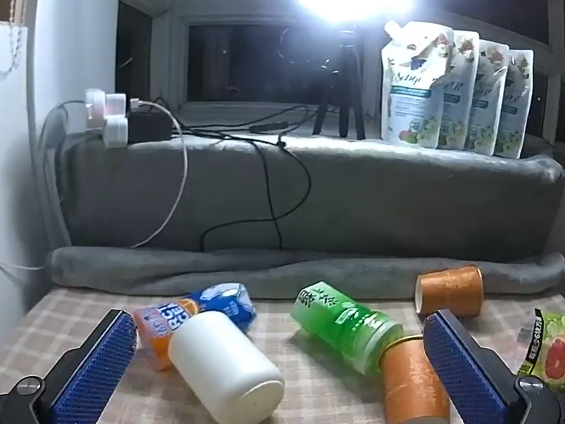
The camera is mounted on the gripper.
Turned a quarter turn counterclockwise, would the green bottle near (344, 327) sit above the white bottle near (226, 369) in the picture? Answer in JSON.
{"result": "yes"}
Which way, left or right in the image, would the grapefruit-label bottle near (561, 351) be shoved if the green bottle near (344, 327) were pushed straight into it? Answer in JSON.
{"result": "right"}
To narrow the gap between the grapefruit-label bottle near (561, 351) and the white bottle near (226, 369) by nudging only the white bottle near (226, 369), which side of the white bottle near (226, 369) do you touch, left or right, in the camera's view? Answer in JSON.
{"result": "left"}
